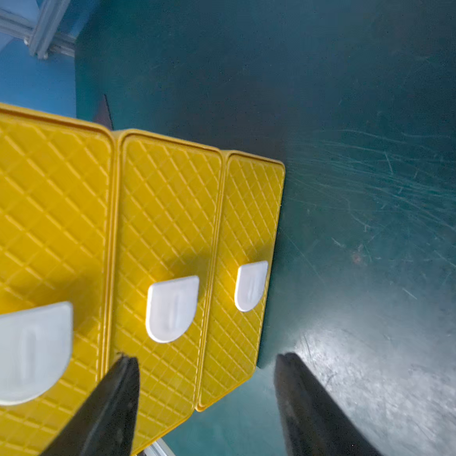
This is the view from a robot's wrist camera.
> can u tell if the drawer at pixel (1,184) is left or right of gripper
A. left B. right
A. left
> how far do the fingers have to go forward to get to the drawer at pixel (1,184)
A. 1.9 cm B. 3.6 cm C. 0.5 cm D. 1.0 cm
B. 3.6 cm
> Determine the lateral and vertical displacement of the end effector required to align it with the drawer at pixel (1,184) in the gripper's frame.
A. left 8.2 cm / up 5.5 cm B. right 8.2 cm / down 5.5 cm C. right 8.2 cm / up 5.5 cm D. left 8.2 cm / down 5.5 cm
A. left 8.2 cm / up 5.5 cm
